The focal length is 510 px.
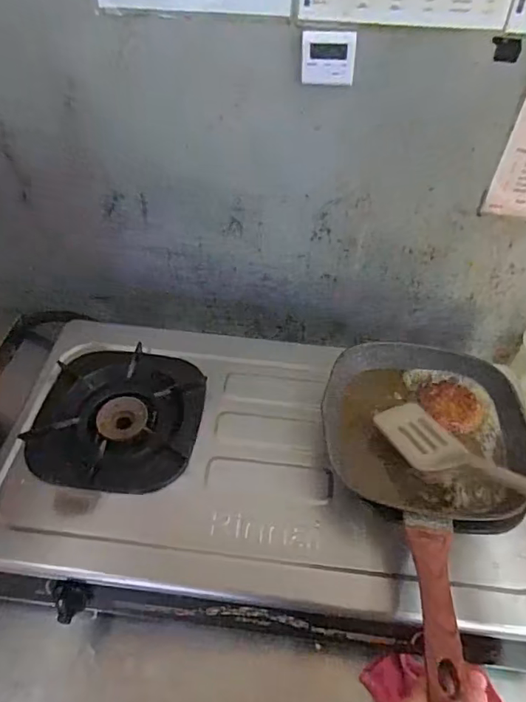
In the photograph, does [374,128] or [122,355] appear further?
[122,355]

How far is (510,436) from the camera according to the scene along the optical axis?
2.085ft

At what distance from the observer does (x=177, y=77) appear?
0.593 m

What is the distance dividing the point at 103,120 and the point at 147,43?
0.127m

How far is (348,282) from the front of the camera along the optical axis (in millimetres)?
784

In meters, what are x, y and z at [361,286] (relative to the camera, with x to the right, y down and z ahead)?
(0.153, -0.100, 0.785)

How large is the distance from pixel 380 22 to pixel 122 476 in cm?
59.2

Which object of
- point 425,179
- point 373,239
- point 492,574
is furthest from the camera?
point 373,239

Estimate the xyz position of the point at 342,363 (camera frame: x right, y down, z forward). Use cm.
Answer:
(10.7, 1.6, 68.1)

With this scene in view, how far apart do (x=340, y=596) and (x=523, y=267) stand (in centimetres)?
51.2

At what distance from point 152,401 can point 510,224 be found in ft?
1.772

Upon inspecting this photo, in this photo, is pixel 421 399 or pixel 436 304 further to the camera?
pixel 436 304

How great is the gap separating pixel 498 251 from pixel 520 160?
0.136m

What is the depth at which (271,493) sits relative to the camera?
2.001 feet

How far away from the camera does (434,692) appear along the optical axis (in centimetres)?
41.7

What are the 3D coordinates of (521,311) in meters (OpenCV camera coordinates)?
(0.404, -0.062, 0.790)

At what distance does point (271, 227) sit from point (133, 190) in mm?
205

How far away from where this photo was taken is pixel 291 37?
54.4cm

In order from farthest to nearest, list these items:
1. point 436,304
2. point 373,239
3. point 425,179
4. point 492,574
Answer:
1. point 436,304
2. point 373,239
3. point 425,179
4. point 492,574

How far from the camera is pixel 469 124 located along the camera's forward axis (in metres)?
0.589

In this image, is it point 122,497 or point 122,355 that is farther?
point 122,355

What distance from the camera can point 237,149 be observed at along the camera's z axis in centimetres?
64.6

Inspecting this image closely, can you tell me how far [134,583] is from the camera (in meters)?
0.584
